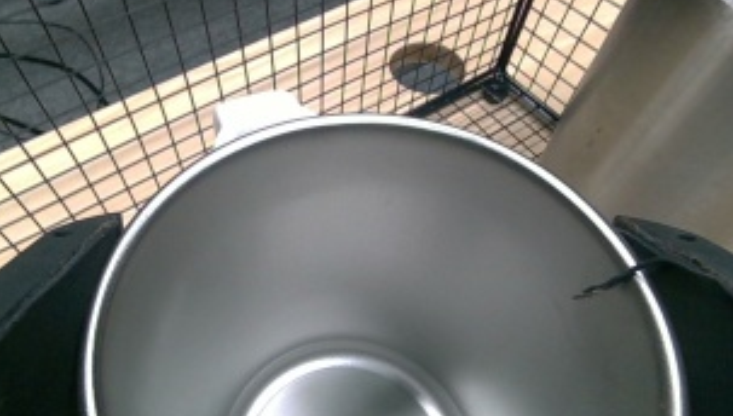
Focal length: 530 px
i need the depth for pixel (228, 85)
33.2 cm
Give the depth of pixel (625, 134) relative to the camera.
14.4 cm
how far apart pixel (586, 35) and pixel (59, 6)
138.1 cm
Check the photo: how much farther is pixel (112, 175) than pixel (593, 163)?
12.7 cm
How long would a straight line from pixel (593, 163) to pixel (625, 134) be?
1.5 cm
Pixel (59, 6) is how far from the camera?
129.4 cm
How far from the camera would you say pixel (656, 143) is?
13.8 cm
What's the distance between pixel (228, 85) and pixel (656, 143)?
26.0 cm
